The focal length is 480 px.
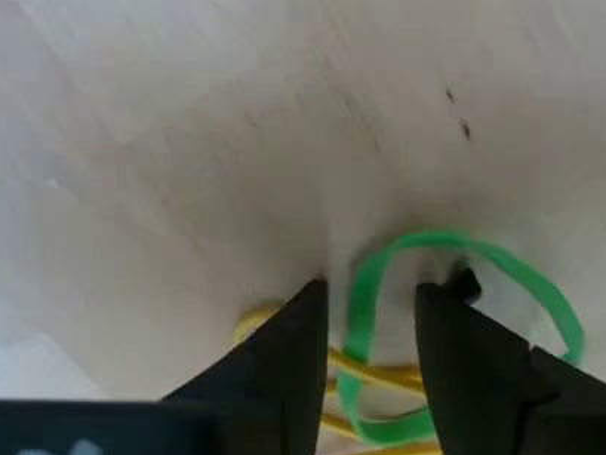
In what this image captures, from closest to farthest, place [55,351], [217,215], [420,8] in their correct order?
[420,8] → [217,215] → [55,351]

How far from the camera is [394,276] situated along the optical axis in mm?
91

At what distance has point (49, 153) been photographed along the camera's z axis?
3.45 inches

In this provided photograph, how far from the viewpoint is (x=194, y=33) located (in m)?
0.075

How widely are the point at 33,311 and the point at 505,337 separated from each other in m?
0.096

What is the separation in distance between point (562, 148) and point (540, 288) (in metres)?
0.029

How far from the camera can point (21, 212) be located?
0.094 metres

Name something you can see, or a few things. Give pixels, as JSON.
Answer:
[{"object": "green rubber band", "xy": [365, 322]}, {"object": "yellow band", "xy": [375, 377]}]

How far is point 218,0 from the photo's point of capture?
7.3 centimetres

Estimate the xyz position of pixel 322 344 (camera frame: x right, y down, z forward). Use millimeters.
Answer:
(3, 18, 76)

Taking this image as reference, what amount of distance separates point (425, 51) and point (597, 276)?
5.6cm

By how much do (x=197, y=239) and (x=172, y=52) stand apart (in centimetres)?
3.4

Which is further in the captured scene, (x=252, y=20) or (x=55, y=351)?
(x=55, y=351)

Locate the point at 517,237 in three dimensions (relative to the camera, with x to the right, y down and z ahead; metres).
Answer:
(0.041, 0.002, 0.088)

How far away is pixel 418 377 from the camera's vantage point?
0.104m

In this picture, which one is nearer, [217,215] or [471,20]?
[471,20]

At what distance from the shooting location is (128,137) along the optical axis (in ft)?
0.279

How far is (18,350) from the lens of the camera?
11.3 cm
